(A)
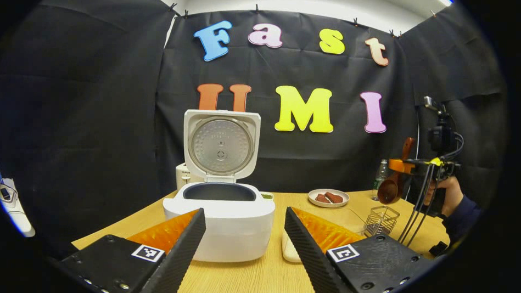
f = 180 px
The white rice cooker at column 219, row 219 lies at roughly 0.275 m from the camera.
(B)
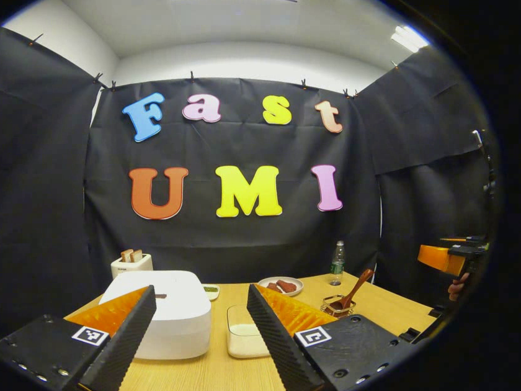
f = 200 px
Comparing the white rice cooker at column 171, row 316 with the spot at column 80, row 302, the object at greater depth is the spot at column 80, row 302.
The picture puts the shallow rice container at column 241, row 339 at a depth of 0.341 m.
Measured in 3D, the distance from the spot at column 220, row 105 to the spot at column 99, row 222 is 0.990 m.
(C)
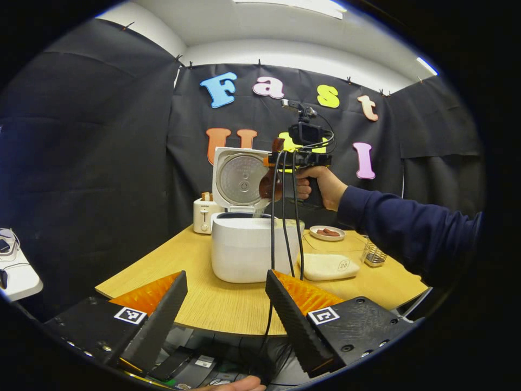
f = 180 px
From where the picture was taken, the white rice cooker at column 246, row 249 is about 0.356 m away.
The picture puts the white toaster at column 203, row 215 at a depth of 0.704 m.
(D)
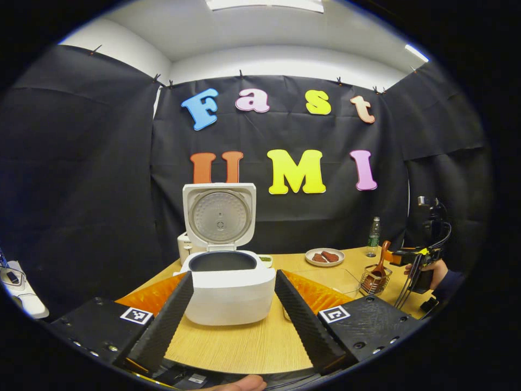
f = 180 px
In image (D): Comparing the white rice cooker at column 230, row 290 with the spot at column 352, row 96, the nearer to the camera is the white rice cooker at column 230, row 290.
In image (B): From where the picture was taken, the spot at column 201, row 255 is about 0.860 m away.
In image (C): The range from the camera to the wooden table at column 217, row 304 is 0.273 m.
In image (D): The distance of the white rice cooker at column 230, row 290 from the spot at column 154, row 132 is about 1.098 m.
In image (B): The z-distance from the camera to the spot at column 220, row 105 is 1.007 m.
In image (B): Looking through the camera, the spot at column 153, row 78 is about 0.962 m away.
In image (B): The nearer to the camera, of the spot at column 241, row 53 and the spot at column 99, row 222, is the spot at column 99, row 222.
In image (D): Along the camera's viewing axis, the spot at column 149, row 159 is 0.863 m out.
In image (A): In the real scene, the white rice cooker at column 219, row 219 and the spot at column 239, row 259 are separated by 0.134 m, point to point.
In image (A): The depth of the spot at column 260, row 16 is 0.870 m.
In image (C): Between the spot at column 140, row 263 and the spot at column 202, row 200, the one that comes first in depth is the spot at column 140, row 263.
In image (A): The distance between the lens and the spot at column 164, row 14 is 0.706 m.
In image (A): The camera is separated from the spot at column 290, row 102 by 0.922 m.
